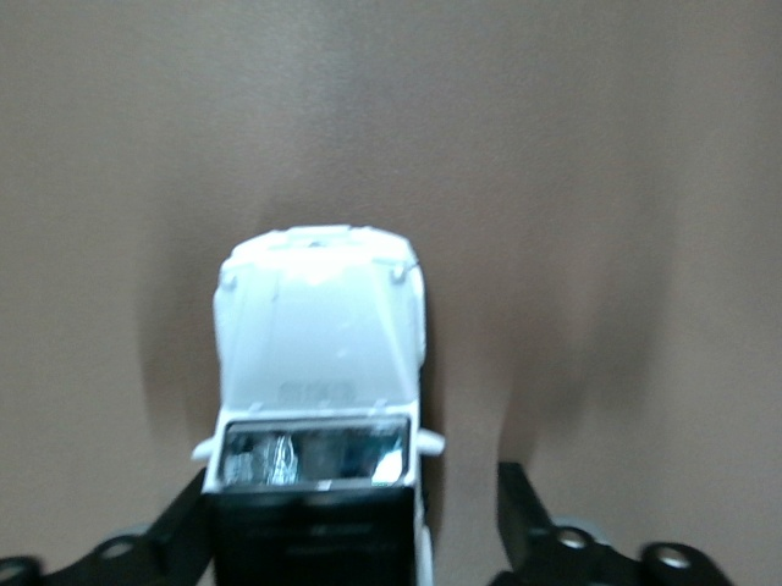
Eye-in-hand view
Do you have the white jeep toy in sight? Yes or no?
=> Yes
